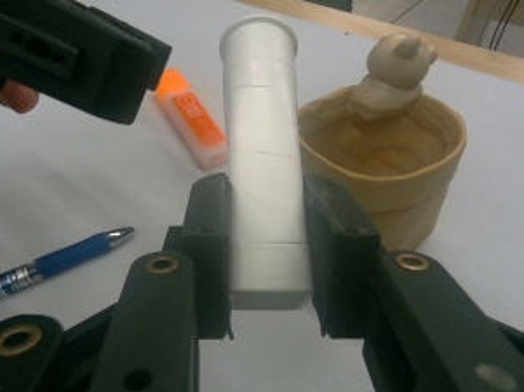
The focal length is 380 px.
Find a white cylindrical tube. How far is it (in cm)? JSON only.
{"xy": [270, 256], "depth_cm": 8.0}
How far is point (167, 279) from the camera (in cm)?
6.1
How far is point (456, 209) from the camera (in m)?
0.235
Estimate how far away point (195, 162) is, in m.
0.269
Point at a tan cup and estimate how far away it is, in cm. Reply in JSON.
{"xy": [390, 157], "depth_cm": 20.9}
